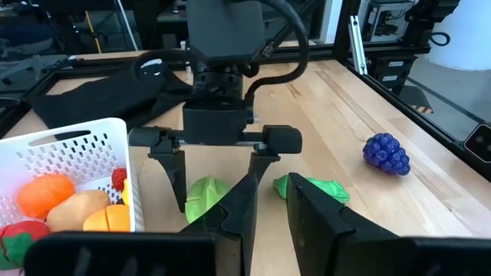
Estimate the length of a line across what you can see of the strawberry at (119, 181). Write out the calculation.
Actual size ≈ 2.8 cm
Edges: (119, 168), (119, 190)
Size in the image = 190 − 168 = 22 px
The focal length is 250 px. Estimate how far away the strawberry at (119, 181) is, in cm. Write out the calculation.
Distance from the camera = focal length × actual size ÷ size in the image = 250 × 2.8 ÷ 22 = 31.8 cm
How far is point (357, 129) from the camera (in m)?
0.433
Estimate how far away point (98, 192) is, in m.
0.273
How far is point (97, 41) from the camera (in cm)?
219.6
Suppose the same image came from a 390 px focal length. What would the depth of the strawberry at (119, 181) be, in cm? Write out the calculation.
Distance from the camera = focal length × actual size ÷ size in the image = 390 × 2.8 ÷ 22 = 49.6 cm
